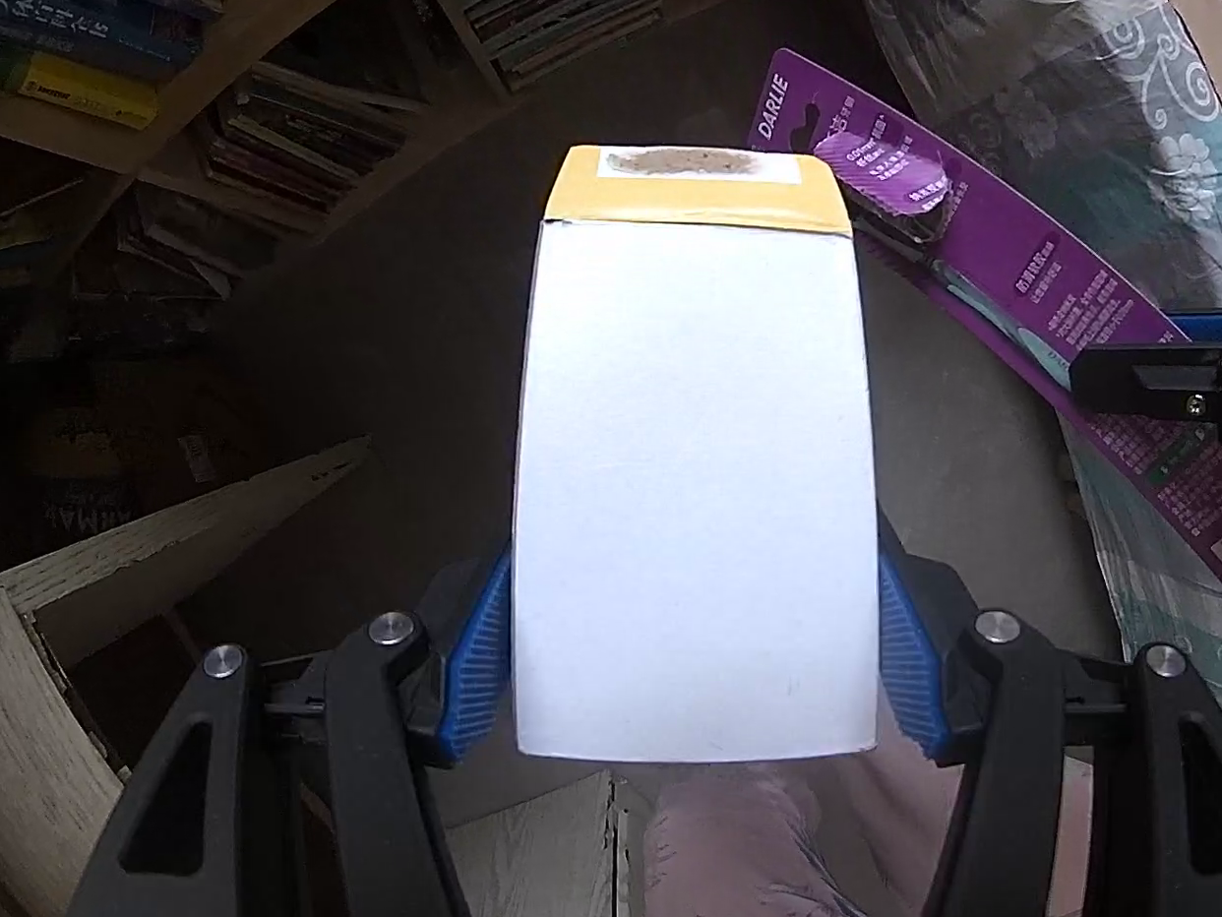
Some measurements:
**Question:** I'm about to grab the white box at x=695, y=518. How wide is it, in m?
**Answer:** 0.06 meters

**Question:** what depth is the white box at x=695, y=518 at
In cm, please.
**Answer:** 9 centimeters

